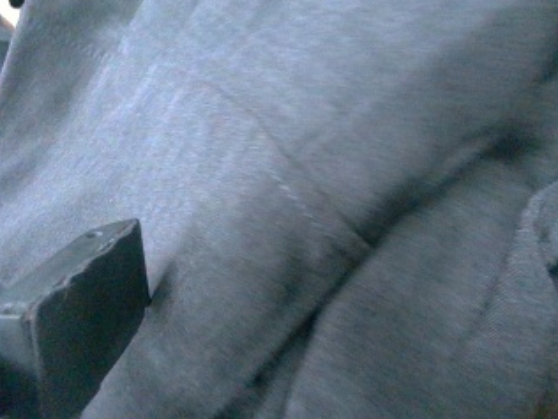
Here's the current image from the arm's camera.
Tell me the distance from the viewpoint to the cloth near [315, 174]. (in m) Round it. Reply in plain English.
Close to 0.08 metres.
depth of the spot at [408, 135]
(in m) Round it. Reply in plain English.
Maybe 0.08 metres.
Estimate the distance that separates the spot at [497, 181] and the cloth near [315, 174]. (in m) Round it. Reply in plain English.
About 0.04 metres, straight-line.
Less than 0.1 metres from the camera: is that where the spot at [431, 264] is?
yes
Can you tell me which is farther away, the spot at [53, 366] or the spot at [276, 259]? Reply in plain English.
The spot at [276, 259] is deeper.
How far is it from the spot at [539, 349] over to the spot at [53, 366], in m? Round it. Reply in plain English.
Close to 0.08 metres.
